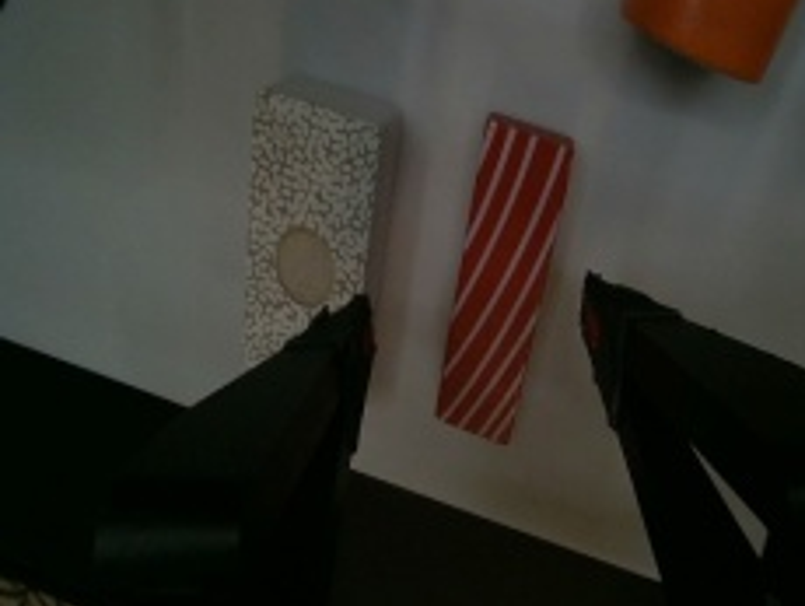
What's the minimum gripper opening that fits around the red striped slab at (523, 169)? (Unit: cm)
2.6
How much distance separates the camera from the red striped slab at (523, 169)? (Unit: cm)
17.0
